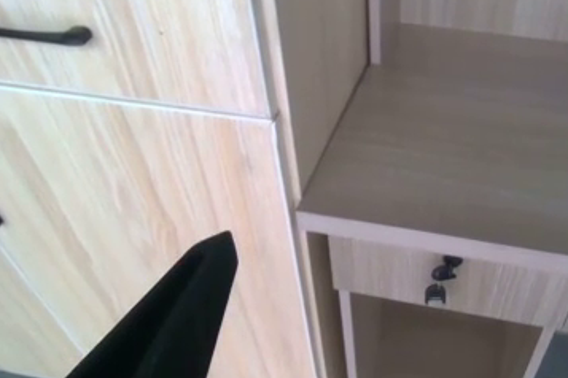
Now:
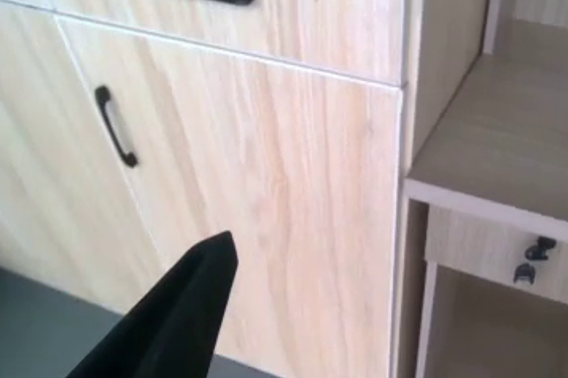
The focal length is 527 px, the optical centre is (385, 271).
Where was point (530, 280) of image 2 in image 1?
[442, 299]
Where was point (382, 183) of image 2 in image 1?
[273, 217]
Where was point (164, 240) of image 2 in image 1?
[53, 297]
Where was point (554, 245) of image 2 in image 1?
[460, 263]
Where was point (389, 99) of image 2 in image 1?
[261, 131]
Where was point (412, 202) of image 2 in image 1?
[310, 234]
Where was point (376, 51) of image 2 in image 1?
[237, 83]
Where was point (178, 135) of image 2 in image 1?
[42, 189]
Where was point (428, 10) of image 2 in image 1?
[288, 33]
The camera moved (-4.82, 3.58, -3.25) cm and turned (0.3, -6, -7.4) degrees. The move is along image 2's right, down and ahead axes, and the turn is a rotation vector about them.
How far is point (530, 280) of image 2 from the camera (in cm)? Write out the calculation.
Same point in image 1: (442, 299)
Lens distortion: small
Corrected for the turn = (442, 299) rotated by (-0.3, 6, 7.4) degrees = (494, 313)
Parallax in x = 494 - 530 = -36 px
Pixels from centre = 494 - 385 = 109 px
Depth = (focal length * move right - pixels from centre * move ahead) / parallax = (527 * (-4.82) - 109 * (-3.25)) / (-36) = (-2540.14 - (-354.25)) / (-36) = -2185.89 / (-36) = 60.7 cm
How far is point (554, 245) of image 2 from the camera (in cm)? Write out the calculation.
Same point in image 1: (460, 263)
Lens distortion: small
Corrected for the turn = (460, 263) rotated by (-0.3, 6, 7.4) degrees = (517, 279)
Parallax in x = 517 - 554 = -37 px
Pixels from centre = 517 - 385 = 132 px
Depth = (focal length * move right - pixels from centre * move ahead) / parallax = (527 * (-4.82) - 132 * (-3.25)) / (-37) = (-2540.14 - (-429)) / (-37) = -2111.14 / (-37) = 57.1 cm
